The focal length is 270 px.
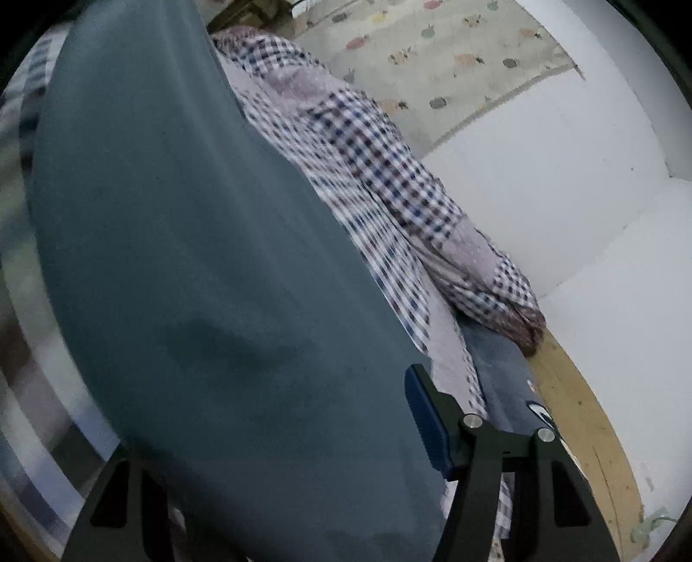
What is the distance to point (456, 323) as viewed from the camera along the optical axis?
39.81 inches

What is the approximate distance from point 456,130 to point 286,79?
34.89 inches

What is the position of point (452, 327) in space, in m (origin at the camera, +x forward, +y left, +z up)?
(0.828, -0.369, -0.092)

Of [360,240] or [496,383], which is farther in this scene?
[496,383]

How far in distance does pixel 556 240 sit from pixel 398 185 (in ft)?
3.684

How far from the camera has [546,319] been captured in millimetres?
1163

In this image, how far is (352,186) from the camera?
0.692 metres

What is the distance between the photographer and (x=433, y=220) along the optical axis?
85.8cm

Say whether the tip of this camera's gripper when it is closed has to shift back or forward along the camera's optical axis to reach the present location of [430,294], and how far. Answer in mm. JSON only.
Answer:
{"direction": "forward", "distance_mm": 623}

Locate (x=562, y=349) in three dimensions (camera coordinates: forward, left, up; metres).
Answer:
(0.886, -1.004, -0.227)

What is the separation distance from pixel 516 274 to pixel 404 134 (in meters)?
0.876

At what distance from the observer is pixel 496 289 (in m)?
0.900

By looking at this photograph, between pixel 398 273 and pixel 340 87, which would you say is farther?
pixel 340 87

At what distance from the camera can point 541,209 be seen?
1118 millimetres

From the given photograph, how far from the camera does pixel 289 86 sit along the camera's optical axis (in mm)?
696

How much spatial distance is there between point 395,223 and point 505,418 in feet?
2.315

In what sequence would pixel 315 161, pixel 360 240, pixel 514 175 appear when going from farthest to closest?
pixel 514 175 > pixel 315 161 > pixel 360 240

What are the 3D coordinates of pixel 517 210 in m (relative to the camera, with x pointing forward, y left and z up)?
(1.161, -0.959, 0.485)

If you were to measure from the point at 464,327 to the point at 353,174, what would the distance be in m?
0.737

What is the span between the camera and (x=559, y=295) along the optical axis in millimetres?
1197

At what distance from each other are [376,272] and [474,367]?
2.012 feet

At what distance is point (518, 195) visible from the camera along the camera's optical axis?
112.7 centimetres

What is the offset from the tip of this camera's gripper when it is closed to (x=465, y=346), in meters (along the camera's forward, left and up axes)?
(0.756, -0.448, -0.137)

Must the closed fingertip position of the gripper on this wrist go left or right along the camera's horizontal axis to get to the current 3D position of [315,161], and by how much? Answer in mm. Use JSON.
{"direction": "left", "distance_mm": 61}

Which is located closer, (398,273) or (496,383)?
(398,273)

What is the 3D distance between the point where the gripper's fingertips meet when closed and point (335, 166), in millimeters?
688

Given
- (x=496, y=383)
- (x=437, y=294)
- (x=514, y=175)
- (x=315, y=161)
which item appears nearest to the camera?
(x=315, y=161)
